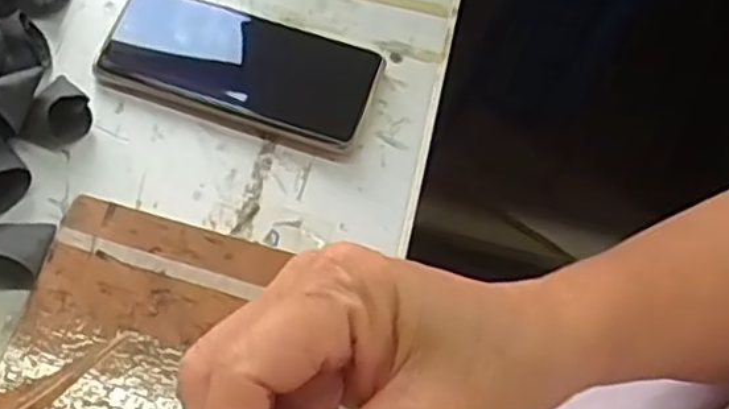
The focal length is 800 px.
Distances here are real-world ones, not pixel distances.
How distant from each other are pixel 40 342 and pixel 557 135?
2.767 feet

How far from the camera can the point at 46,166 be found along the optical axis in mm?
439

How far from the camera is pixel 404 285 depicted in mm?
208

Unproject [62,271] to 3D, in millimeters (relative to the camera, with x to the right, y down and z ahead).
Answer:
(-156, 34, 398)

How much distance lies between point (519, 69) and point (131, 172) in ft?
2.22

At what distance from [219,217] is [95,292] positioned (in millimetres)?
81

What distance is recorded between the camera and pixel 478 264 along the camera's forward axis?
1.13 meters

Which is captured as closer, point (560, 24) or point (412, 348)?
point (412, 348)

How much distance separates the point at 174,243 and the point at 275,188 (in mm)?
69

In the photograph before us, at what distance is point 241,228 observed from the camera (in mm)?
438

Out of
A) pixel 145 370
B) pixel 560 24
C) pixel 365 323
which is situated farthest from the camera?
pixel 560 24

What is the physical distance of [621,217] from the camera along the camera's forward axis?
1.17 metres

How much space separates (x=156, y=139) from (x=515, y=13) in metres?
0.60

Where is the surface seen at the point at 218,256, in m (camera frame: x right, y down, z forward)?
(-0.078, 0.028, 0.417)

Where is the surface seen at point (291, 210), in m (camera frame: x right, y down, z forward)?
(-0.043, 0.004, 0.448)

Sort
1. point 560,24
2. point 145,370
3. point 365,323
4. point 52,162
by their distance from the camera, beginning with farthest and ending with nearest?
point 560,24
point 52,162
point 145,370
point 365,323

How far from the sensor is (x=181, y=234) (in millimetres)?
418

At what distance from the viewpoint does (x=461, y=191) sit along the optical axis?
1179mm

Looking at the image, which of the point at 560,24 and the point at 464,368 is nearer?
the point at 464,368

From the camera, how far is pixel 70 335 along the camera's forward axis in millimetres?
385

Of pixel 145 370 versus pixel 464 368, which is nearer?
pixel 464 368

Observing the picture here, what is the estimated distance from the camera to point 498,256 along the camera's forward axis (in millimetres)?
1128

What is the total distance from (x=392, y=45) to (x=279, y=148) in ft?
0.34
